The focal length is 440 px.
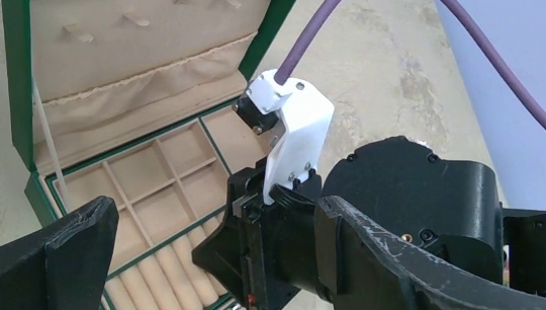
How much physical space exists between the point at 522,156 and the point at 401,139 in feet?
2.29

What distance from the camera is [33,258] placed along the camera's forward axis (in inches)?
3.42

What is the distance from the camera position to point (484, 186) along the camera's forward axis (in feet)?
0.58

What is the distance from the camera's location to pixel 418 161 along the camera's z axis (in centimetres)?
19.2

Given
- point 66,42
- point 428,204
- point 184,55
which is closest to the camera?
point 428,204

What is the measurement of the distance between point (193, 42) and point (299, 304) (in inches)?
11.76

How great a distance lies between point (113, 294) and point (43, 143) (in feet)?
0.40

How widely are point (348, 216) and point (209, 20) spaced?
255mm

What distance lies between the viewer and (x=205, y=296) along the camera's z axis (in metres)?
0.36

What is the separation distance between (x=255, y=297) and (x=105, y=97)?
7.08 inches

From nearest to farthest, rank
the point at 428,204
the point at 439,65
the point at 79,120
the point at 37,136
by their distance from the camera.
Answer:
the point at 428,204 < the point at 37,136 < the point at 79,120 < the point at 439,65

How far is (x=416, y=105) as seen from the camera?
27.70 inches

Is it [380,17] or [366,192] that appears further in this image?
[380,17]

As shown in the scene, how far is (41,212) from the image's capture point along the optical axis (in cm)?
33.3

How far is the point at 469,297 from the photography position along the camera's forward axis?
7.1 cm

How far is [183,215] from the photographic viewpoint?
0.39 metres

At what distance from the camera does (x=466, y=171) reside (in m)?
0.18

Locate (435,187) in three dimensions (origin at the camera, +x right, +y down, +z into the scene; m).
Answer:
(0.066, 0.013, 0.183)

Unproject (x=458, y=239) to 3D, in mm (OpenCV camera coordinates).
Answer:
(70, 32, 170)

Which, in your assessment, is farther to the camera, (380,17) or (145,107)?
(380,17)

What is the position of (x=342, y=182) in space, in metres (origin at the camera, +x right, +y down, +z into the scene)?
(0.031, 0.012, 0.200)

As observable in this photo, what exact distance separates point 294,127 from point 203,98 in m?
0.19
